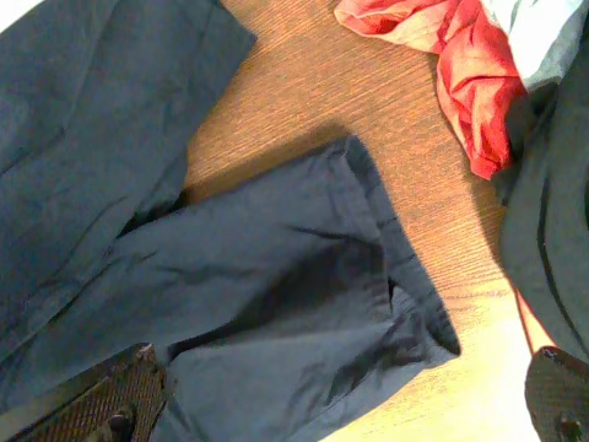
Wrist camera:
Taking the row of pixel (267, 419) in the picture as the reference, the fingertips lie above it.
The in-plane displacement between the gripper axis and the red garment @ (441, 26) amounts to 7.4 cm right and 8.0 cm up.
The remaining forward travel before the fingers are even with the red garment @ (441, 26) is 27.2 cm.
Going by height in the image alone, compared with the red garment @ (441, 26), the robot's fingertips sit lower.
